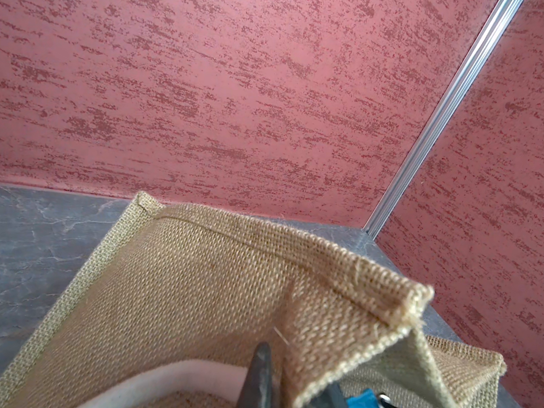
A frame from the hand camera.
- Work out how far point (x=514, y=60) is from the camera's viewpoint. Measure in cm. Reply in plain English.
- The camera is separated from point (x=514, y=60) by 63.3 centimeters.
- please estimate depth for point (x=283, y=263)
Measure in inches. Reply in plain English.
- In this image, the depth of point (x=283, y=263) is roughly 4.8 inches.
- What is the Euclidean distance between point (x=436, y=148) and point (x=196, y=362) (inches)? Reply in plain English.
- The direct distance between point (x=436, y=148) and point (x=196, y=362) works out to 33.2 inches.
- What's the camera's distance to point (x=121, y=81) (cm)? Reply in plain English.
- Point (x=121, y=81) sits 46.1 centimeters from the camera.
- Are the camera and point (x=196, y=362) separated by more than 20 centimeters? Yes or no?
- no
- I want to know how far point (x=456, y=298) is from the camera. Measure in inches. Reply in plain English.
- Seen from the camera, point (x=456, y=298) lies at a depth of 27.2 inches.
